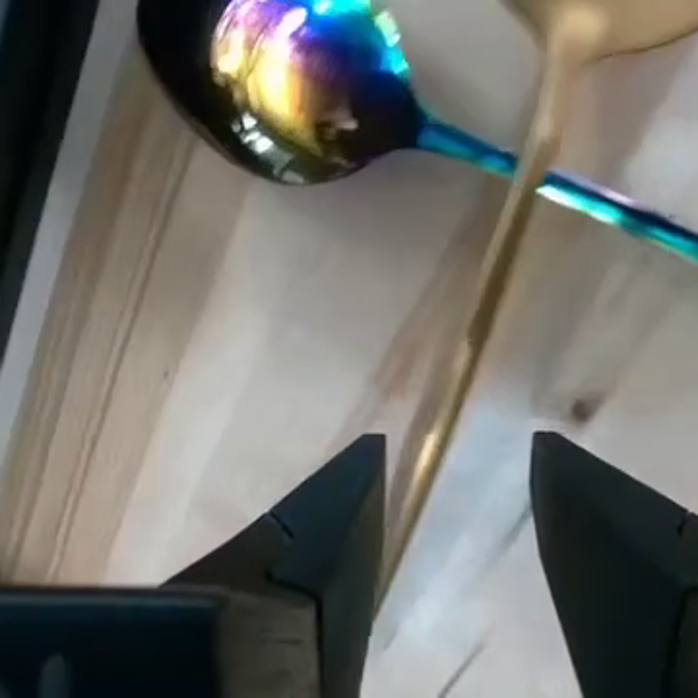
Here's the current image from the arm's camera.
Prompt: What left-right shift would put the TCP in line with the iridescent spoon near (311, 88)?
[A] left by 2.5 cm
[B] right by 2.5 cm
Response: A

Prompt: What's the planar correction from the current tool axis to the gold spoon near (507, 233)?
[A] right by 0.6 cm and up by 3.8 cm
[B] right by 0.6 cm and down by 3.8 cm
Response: A

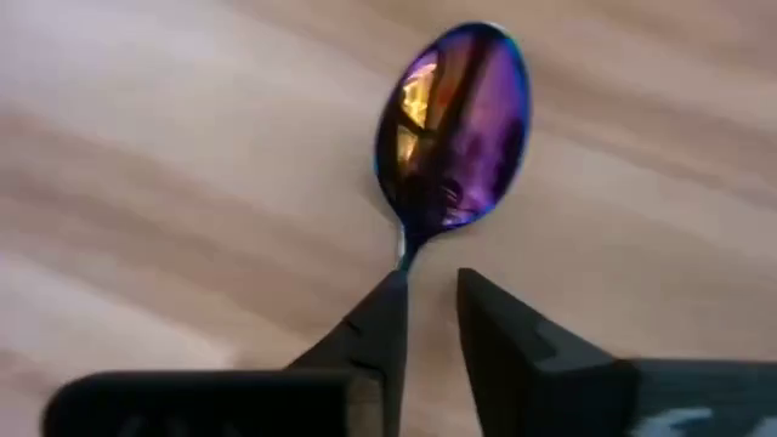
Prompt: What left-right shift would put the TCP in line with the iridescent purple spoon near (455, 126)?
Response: Right by 0.4 cm

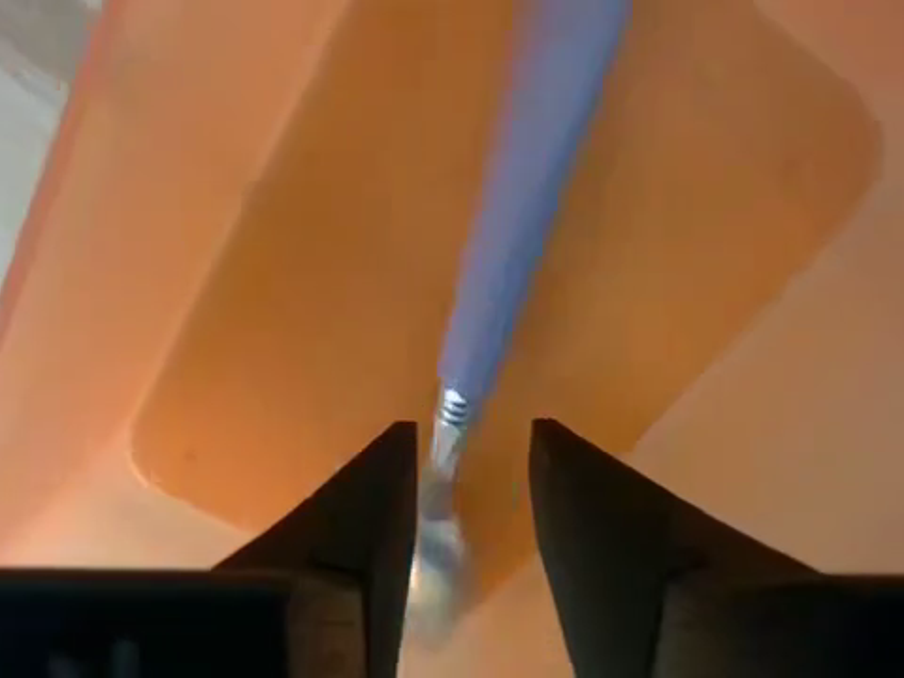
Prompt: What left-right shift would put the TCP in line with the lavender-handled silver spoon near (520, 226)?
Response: Right by 1.0 cm

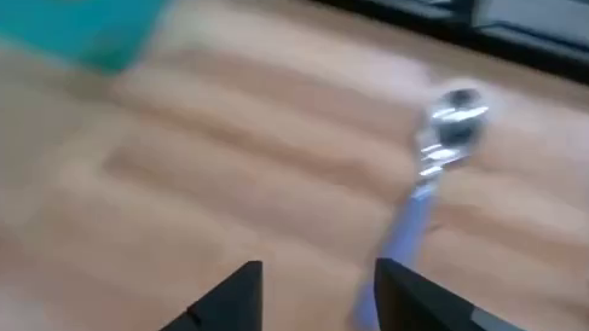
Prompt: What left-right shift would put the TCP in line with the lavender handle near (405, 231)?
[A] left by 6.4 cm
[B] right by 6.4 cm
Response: B

